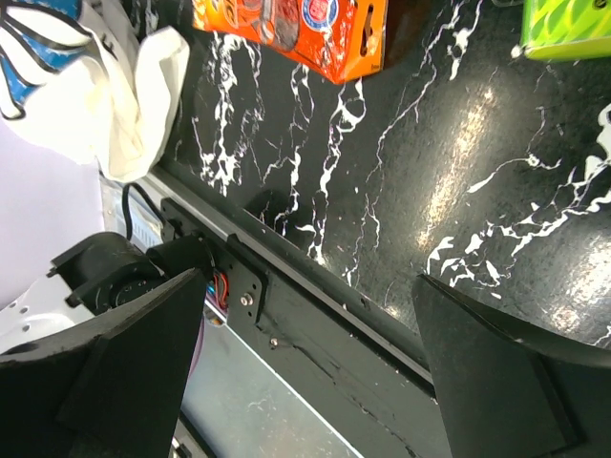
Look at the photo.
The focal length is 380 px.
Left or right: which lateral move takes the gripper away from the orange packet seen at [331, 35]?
left
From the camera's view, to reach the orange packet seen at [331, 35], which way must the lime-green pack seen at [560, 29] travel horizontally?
left
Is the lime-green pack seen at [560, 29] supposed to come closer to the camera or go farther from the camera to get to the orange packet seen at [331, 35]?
farther
